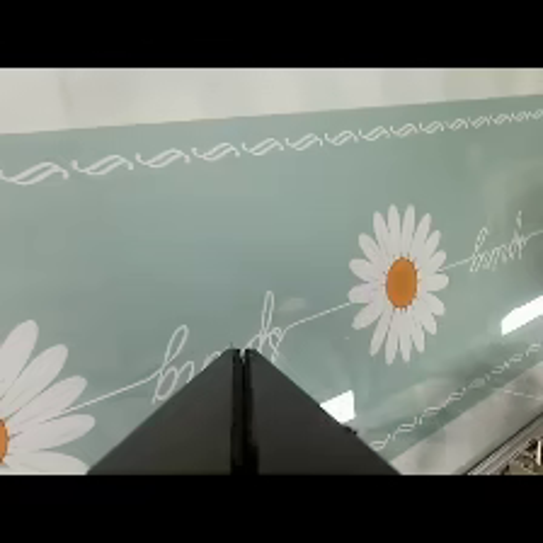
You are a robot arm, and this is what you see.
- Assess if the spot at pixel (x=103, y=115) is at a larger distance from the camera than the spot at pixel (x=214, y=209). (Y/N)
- N
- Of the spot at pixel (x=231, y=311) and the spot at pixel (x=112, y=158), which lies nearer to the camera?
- the spot at pixel (x=112, y=158)
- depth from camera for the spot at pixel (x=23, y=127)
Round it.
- approximately 10 inches
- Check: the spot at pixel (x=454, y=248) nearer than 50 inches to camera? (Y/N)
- Y
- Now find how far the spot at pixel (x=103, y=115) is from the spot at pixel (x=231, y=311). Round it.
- approximately 5 inches
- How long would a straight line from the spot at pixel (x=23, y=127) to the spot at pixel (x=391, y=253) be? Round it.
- approximately 11 inches
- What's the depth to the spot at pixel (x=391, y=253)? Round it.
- approximately 17 inches
